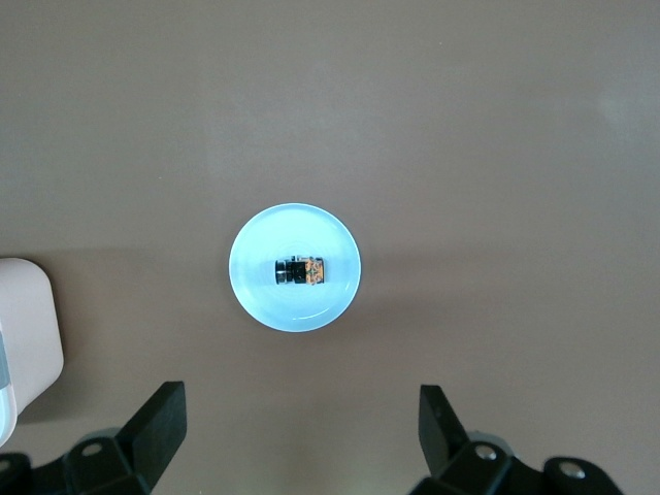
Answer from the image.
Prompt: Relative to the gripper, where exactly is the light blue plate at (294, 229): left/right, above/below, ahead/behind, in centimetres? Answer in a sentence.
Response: Relative to the jaws and in their own frame, the light blue plate is 3.9 cm left, 4.0 cm up and 41.0 cm forward.

